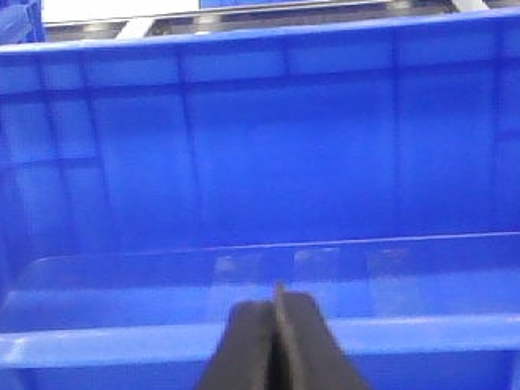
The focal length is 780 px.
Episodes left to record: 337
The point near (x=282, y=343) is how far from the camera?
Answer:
3.8 inches.
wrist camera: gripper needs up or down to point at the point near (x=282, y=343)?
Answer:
Up.
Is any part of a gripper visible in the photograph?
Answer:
Yes, part of a gripper is visible.
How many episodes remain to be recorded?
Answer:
There are 337 episodes left to record.
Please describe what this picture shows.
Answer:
The picture shows a close view of an empty, glossy blue plastic bin or tray, with the dark tip of a gripper at the bottom edge.
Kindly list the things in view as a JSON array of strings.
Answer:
["blue plastic bin", "dark gripper"]
